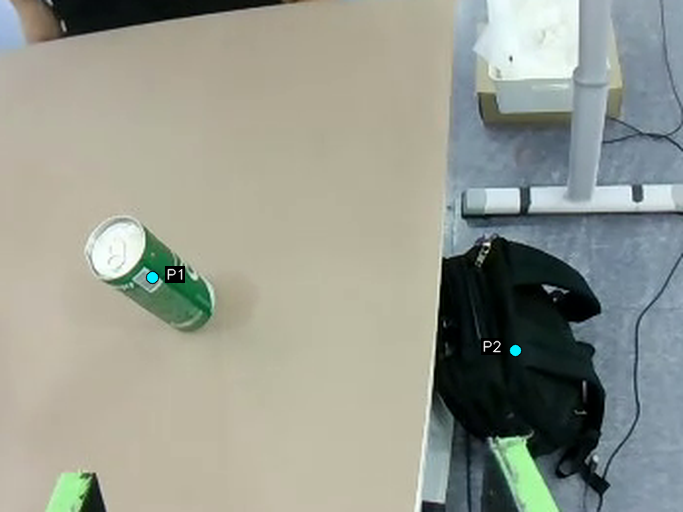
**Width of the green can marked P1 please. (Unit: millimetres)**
50 millimetres

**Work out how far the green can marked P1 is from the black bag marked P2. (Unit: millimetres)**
694 millimetres

